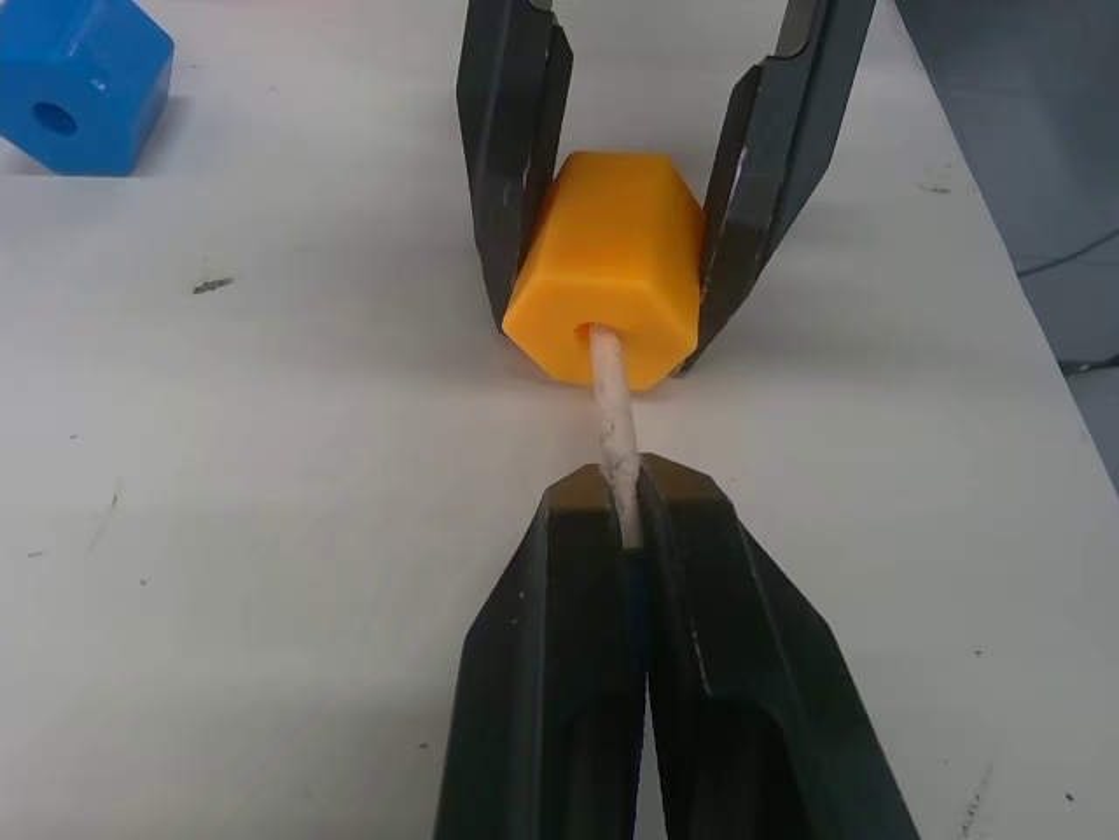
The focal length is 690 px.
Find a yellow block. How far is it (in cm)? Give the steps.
Pixel: (612, 261)
Edges: (526, 262), (699, 276)
Apparent size = √((699 − 526)² + (276 − 262)²) = 174 px
Actual size ≈ 2.7 cm
Depth = focal length × actual size / apparent size = 690 × 2.7 / 174 = 10.7 cm
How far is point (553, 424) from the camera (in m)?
0.120
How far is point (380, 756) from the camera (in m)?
0.092
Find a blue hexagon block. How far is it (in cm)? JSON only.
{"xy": [83, 62], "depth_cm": 13.3}
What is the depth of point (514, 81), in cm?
10.3
